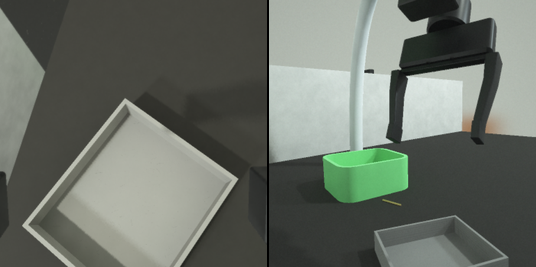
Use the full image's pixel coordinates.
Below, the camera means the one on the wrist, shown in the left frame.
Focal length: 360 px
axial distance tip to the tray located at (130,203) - 0.141 m
